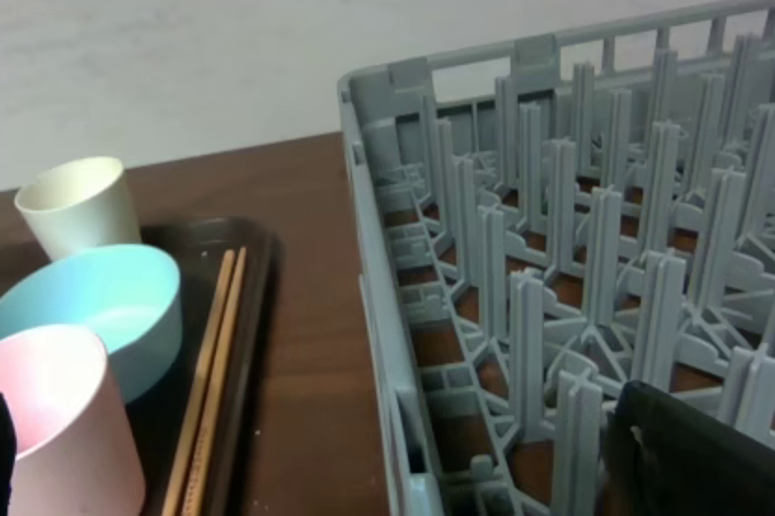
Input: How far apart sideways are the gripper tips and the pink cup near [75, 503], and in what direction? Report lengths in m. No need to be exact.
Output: Left by 0.09 metres
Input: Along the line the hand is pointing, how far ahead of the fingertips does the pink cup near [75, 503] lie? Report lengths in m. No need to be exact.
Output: Around 0.09 metres
